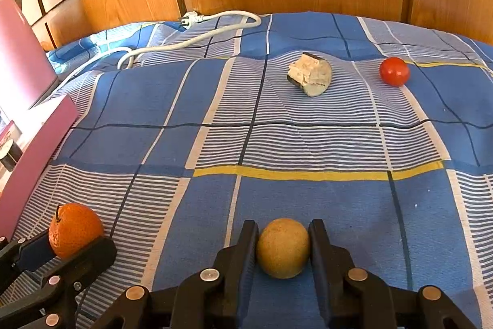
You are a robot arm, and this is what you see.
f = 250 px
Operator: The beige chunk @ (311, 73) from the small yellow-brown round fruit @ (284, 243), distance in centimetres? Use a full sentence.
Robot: The estimated distance from the small yellow-brown round fruit @ (284, 243) to the beige chunk @ (311, 73) is 13.6 cm.
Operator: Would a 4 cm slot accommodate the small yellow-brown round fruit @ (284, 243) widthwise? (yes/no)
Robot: yes
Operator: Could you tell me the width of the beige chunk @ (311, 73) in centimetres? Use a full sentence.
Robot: The width across the beige chunk @ (311, 73) works out to 3.4 cm.
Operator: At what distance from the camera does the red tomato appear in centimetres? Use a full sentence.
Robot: Along the camera's viewing axis, the red tomato is 19.5 cm out.
